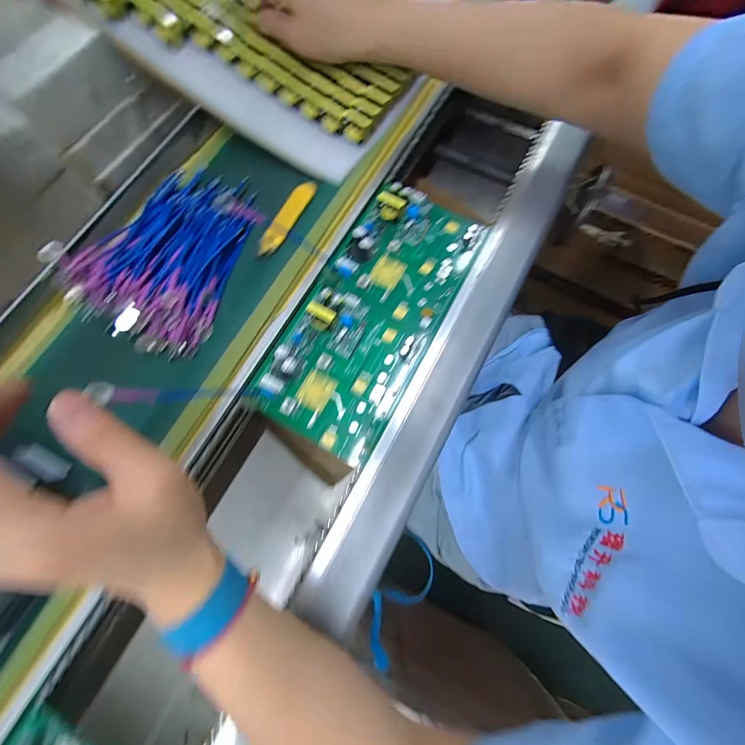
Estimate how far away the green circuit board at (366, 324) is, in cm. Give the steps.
Opposite edges: (436, 204), (299, 435)
True size ≈ 24.3 cm
Apparent size = √((436 - 299)² + (435 - 204)²) = 269 px
Focal length ≈ 330 px
Depth = focal length · true size / apparent size = 330 · 24.3 / 269 = 29.8 cm
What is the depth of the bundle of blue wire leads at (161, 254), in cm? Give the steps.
Opposite edges: (69, 301), (252, 199)
True size ≈ 19.0 cm
Apparent size = √((252 - 69)² + (301 - 199)²) = 210 px
Depth = focal length · true size / apparent size = 330 · 19.0 / 210 = 29.9 cm
